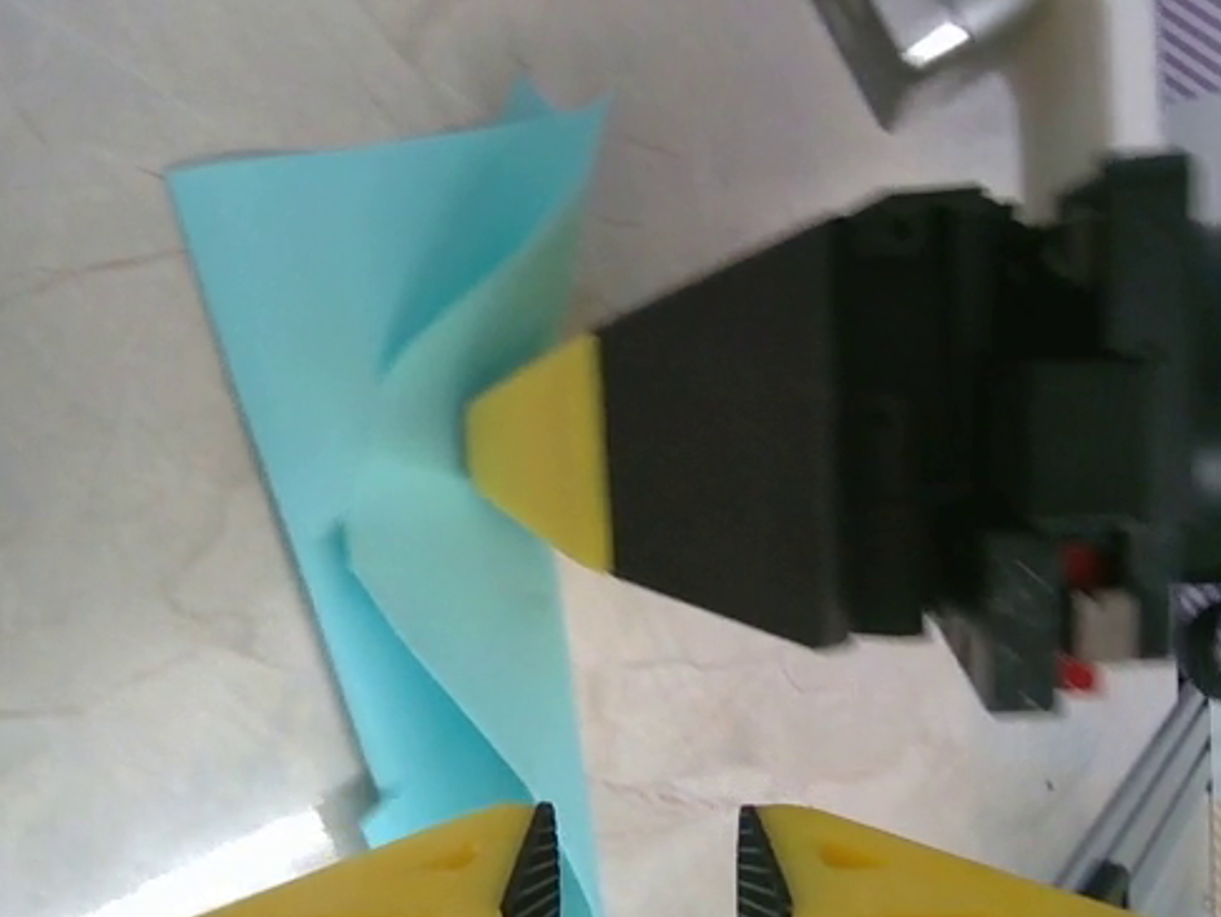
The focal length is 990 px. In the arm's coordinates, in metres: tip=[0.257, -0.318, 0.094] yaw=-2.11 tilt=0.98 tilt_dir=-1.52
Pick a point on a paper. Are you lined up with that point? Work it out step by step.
Paper: at (428, 501)
Spot straight below the gripper: (236, 739)
Offset right in the picture ≈ 0.032 m
Offset up in the picture ≈ 0.034 m
Picture right, in the arm's axes = (cos(yaw), sin(yaw)) = (cos(-2.11), sin(-2.11)) = (-0.513, -0.858)
Picture up, in the arm's axes = (-sin(yaw), cos(yaw)) = (0.858, -0.513)
Move = offset right * picture right + offset up * picture up = 0.032 * (-0.513, -0.858) + 0.034 * (0.858, -0.513) = (0.013, -0.045) m
New position = tip + move = (0.257, -0.318) + (0.013, -0.045) = (0.270, -0.363) m
Length of the move = sqrt(0.013^2 + (-0.045)^2) = 0.047 m
Lined up (within 0.02 m)? 0.047 >= 0.02, so no
